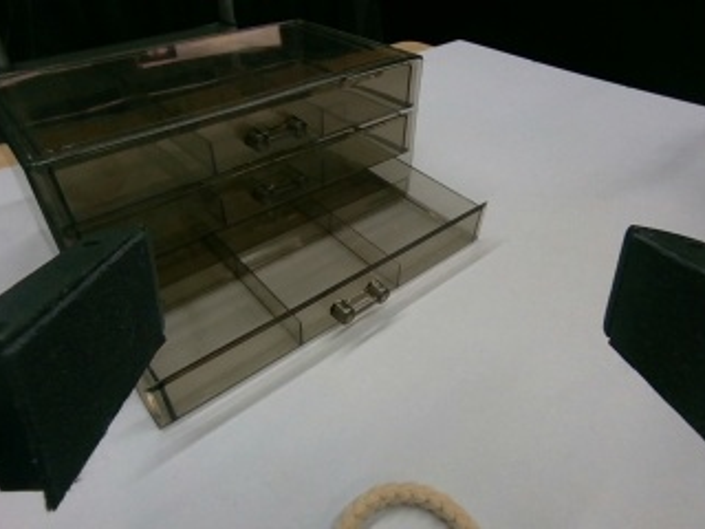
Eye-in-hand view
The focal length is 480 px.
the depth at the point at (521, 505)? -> Close to 19.4 cm.
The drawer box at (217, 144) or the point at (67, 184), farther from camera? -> The drawer box at (217, 144) is the more distant one.
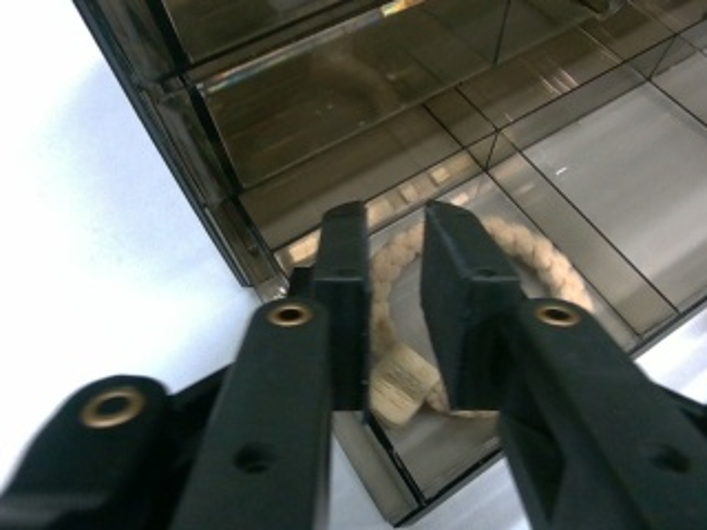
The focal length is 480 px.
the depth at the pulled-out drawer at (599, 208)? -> Close to 14.3 cm.
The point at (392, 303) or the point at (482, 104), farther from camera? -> The point at (482, 104) is the more distant one.
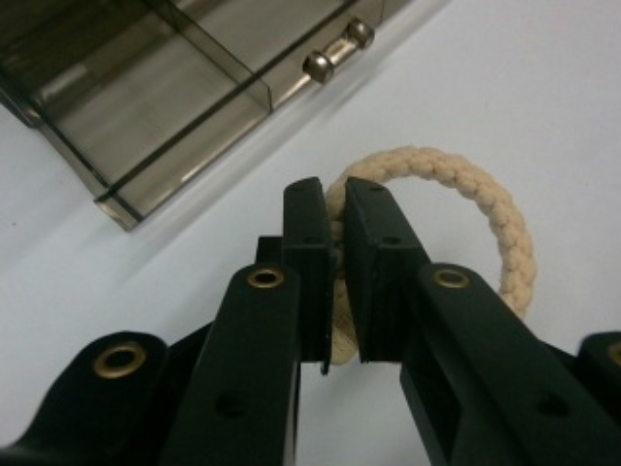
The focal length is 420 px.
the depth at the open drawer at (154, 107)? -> Close to 18.9 cm.
